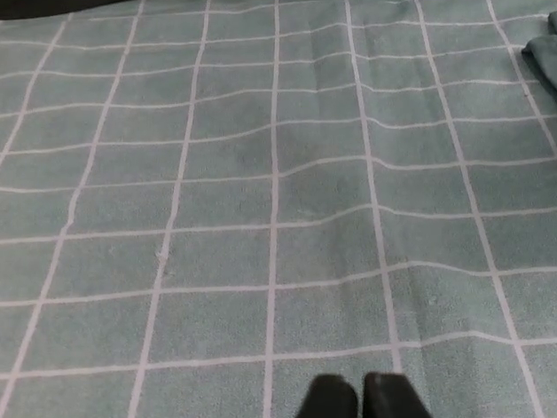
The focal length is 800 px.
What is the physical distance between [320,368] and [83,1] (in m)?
0.38

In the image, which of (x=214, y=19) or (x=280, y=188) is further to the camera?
(x=214, y=19)

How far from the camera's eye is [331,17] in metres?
0.53

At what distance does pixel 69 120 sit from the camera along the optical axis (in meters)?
0.45

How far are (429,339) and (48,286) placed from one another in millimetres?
161

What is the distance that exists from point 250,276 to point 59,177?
0.13 m

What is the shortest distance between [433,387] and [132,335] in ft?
0.39

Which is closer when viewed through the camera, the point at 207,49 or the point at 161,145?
the point at 161,145

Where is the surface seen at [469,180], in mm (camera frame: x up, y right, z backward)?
(14, 91, -374)

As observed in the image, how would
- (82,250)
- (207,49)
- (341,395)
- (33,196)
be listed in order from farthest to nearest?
1. (207,49)
2. (33,196)
3. (82,250)
4. (341,395)

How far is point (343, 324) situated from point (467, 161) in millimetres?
124

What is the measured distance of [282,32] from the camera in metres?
0.52

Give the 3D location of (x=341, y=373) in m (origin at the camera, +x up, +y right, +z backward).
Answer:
(-0.060, 0.023, -0.289)

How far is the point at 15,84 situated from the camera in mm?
490

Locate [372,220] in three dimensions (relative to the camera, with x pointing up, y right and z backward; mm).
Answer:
(-5, 42, -354)

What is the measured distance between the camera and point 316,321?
31.1 centimetres

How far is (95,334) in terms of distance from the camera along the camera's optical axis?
0.32 meters

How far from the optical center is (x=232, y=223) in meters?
0.36

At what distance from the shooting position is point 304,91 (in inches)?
17.85

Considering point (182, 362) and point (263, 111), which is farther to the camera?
point (263, 111)

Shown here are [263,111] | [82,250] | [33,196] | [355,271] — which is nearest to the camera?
[355,271]

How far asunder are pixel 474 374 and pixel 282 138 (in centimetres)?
17.9

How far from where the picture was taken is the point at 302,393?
28.4 centimetres
